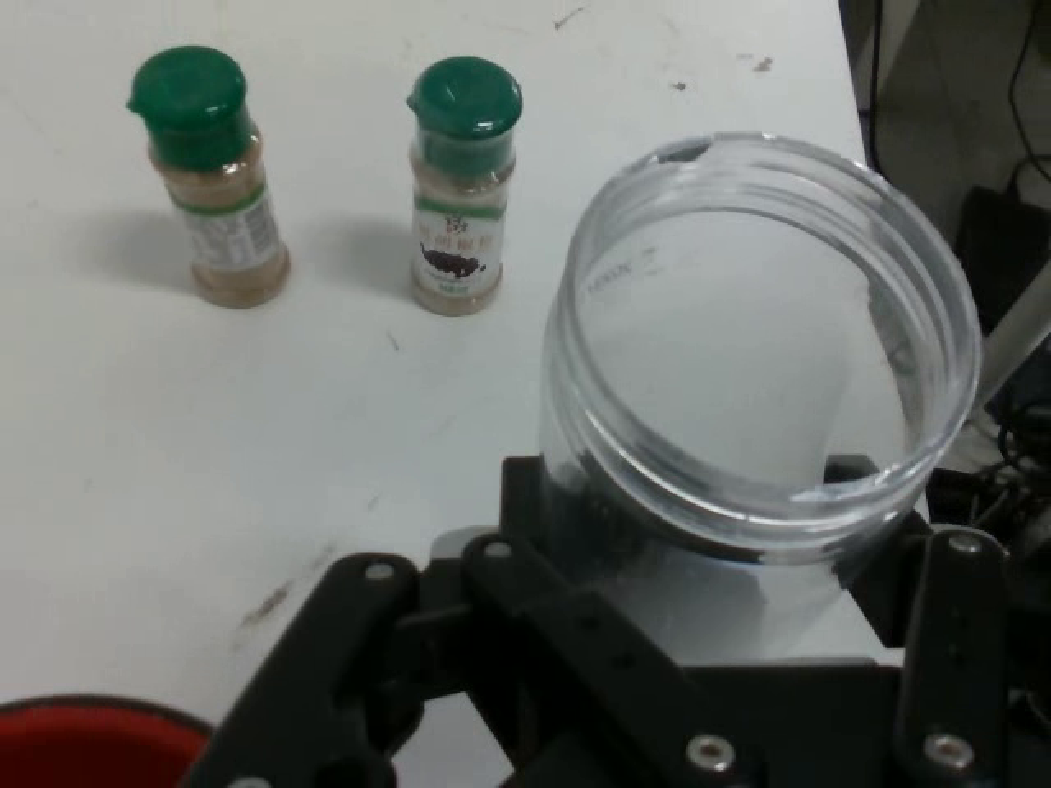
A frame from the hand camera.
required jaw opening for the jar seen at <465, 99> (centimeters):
3
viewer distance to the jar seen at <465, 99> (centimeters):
33
